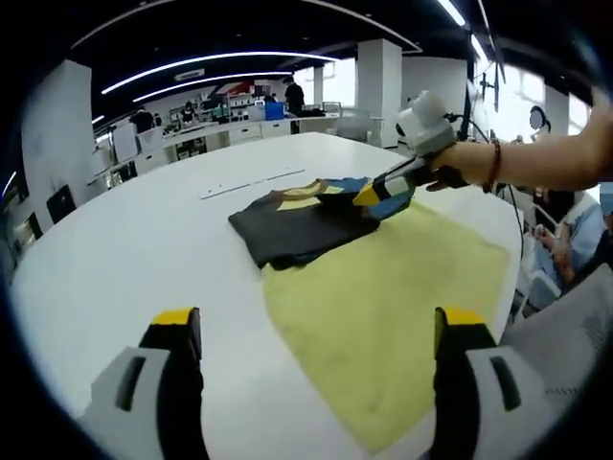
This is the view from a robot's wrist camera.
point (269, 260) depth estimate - 24 centimeters
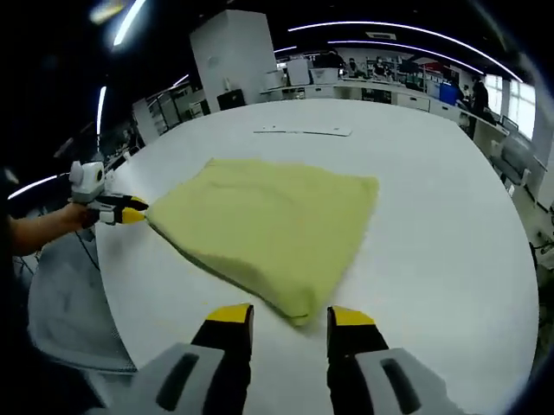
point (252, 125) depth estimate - 59 centimeters
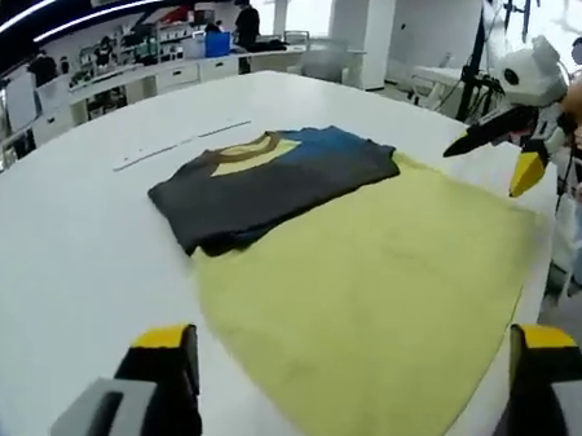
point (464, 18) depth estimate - 289 centimeters
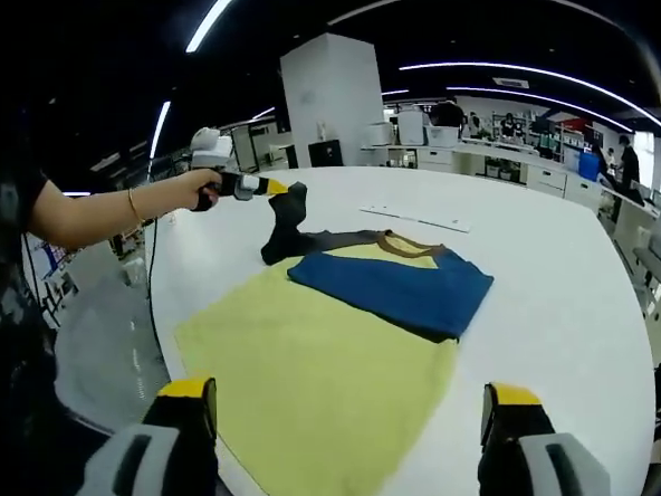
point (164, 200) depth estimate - 28 centimeters
